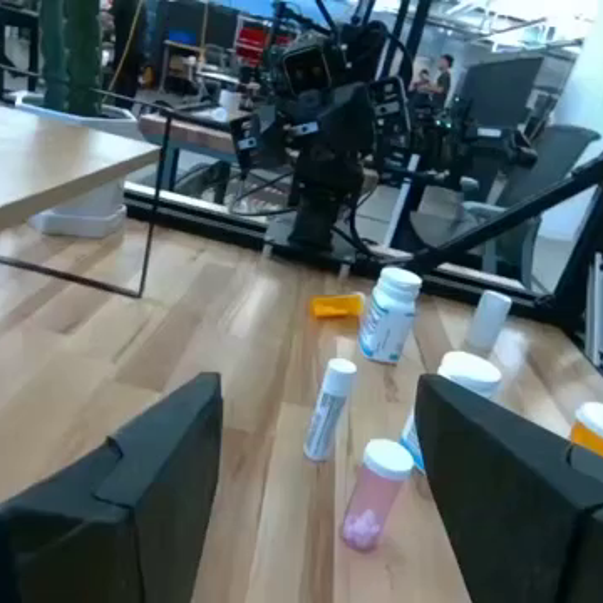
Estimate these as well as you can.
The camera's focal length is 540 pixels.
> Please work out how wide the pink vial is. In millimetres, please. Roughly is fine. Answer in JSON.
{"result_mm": 22}
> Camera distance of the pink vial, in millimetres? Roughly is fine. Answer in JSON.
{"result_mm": 292}
